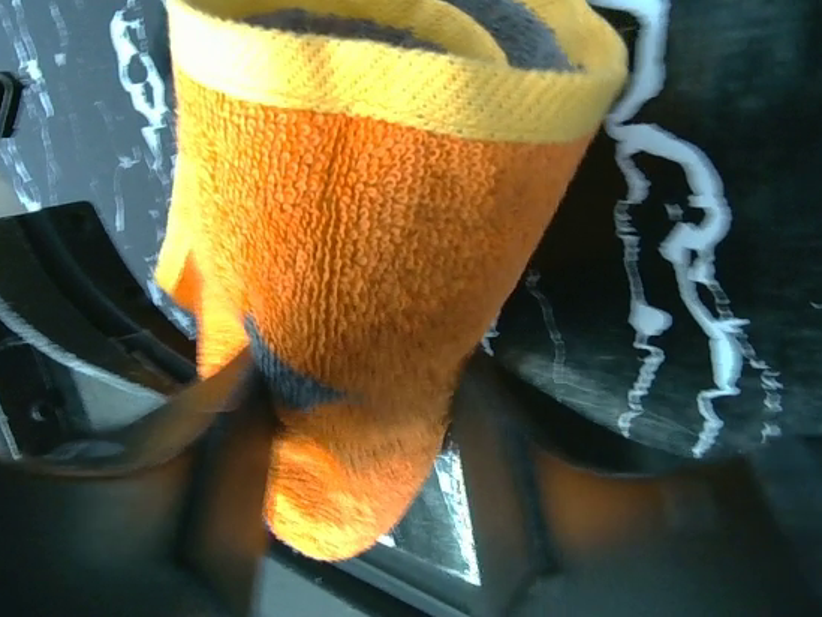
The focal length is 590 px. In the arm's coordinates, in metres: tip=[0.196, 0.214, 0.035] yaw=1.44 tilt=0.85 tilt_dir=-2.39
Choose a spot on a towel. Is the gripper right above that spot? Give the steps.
Towel: at (388, 123)
Where the gripper would land: (420, 308)
Offset right in the picture ≈ 0.037 m (as if seen from straight overhead; perspective puts the point's pixel left of the landing spot)
Offset up in the picture ≈ 0.061 m
Picture right, in the arm's axes = (cos(yaw), sin(yaw)) = (cos(1.44), sin(1.44)) = (0.130, 0.991)
Picture up, in the arm's axes = (-sin(yaw), cos(yaw)) = (-0.991, 0.130)
Move = offset right × picture right + offset up × picture up = 0.037 × (0.130, 0.991) + 0.061 × (-0.991, 0.130) = (-0.056, 0.045) m
Target = tip + move = (0.196, 0.214) + (-0.056, 0.045) = (0.140, 0.259) m
Length of the move = √((-0.056)² + 0.045²) = 0.072 m
Lined up (within 0.02 m)? 0.072 ≥ 0.02, so no
